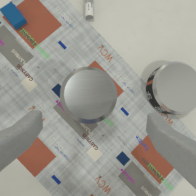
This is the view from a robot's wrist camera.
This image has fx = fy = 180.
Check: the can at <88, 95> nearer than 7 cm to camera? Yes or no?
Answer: No
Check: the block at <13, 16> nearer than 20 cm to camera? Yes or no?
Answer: No
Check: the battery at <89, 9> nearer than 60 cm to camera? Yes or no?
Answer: Yes
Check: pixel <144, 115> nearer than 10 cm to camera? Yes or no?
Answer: No
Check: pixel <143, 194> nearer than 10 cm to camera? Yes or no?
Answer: No
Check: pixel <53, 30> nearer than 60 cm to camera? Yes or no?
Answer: Yes
